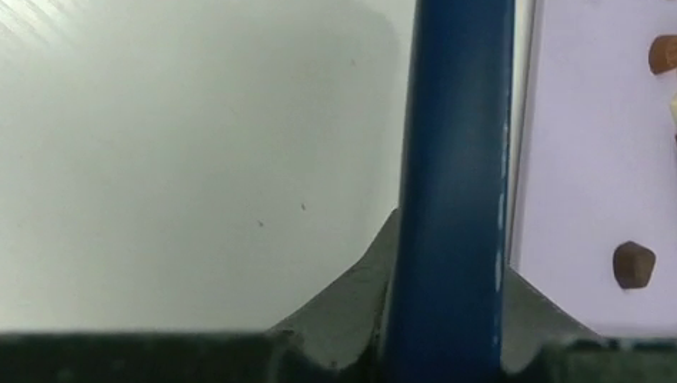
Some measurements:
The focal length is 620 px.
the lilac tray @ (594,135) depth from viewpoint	15.2 inches
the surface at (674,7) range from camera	17.2 inches
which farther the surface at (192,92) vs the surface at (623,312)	the surface at (623,312)
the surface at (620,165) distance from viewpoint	15.7 inches
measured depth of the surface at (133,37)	9.4 inches
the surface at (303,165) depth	10.8 inches
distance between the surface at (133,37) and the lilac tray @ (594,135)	11.2 inches
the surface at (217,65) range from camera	10.1 inches
